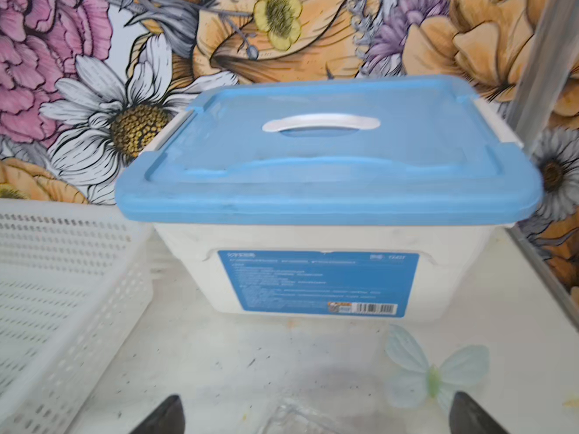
How much more must the gripper move forward for its fingers to be level with the container @ <326, 199>? Reply in plain English.

In the gripper's forward direction, the gap from the tips to the container @ <326, 199> measures 14.8 cm.

Lateral shift needed to align the end effector with the container @ <326, 199>? Reply in plain English.

The lateral shift required before the jaws line up with the container @ <326, 199> is 0.7 cm to the right.

vertical offset of the container @ <326, 199> from the tool axis in the gripper's own frame? Reply in plain English.

Aligning the fingers with the container @ <326, 199>, as seen in the wrist camera, takes a vertical move of 1.3 cm up.

